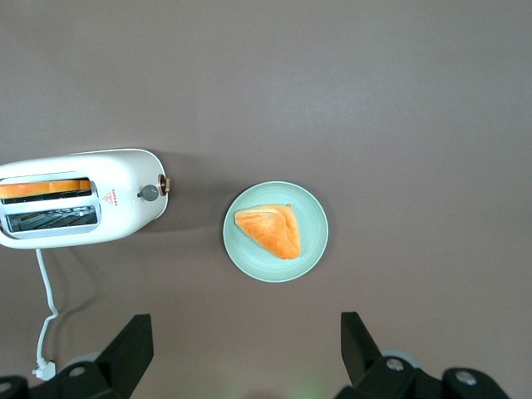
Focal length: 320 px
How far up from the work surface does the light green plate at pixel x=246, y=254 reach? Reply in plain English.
Its top is 1.5 cm up.

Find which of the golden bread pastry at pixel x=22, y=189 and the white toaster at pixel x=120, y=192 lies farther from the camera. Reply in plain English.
My answer is the white toaster.

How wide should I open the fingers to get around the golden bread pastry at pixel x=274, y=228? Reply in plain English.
Something like 10.3 cm.

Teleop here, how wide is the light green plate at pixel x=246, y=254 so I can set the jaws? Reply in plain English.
It measures about 20.0 cm.

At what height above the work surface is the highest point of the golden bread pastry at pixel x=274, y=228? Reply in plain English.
It reaches 4.7 cm.

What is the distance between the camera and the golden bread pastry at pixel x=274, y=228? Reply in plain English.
Close to 58.2 cm.

